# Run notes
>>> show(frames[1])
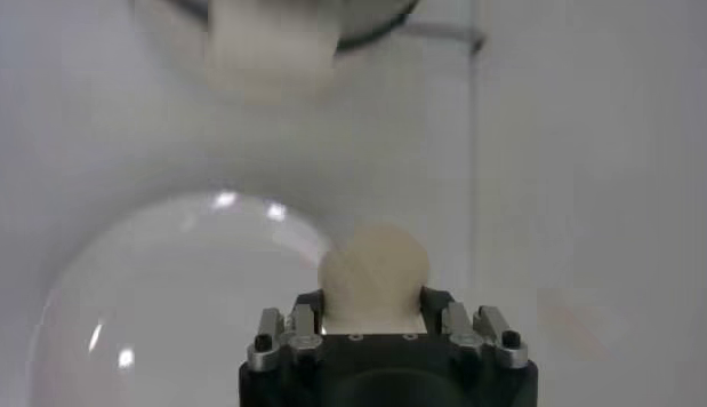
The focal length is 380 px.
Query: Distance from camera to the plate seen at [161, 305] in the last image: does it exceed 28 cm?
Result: yes
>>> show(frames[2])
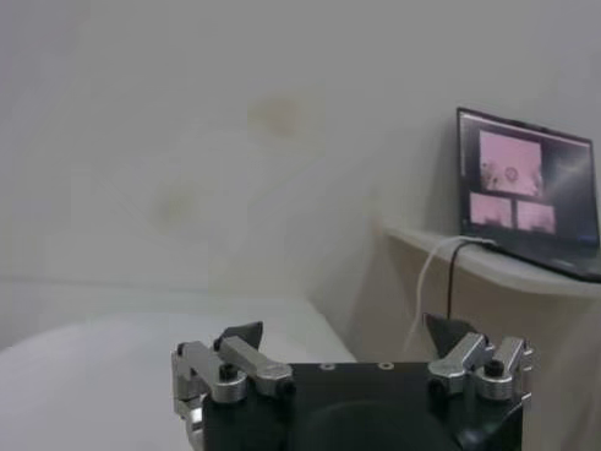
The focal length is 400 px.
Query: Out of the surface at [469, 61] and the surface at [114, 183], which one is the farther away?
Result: the surface at [469, 61]
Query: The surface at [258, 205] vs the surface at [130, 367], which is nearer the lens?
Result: the surface at [130, 367]
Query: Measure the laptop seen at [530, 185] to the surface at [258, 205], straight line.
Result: approximately 53.4 cm
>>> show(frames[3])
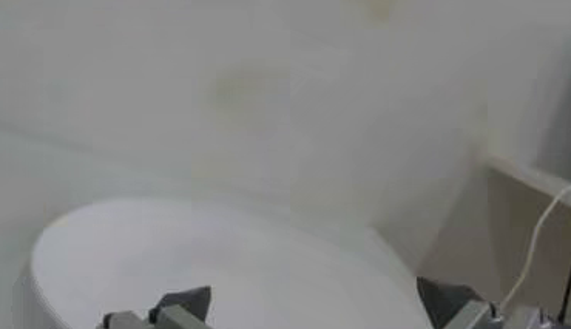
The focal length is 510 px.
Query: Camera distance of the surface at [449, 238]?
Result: approximately 79.3 cm
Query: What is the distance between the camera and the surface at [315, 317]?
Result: approximately 42.5 cm
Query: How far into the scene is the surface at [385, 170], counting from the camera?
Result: approximately 75.5 cm
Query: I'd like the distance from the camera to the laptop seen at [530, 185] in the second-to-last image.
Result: approximately 76.9 cm
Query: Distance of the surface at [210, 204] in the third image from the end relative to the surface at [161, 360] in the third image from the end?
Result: approximately 16.5 cm
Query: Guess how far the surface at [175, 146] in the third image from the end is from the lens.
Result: approximately 40.0 cm
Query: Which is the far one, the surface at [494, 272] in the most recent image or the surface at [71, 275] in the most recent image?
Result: the surface at [494, 272] in the most recent image
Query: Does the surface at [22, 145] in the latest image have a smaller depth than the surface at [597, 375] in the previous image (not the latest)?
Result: yes
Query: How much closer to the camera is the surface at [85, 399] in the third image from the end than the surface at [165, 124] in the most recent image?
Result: 35.0 cm
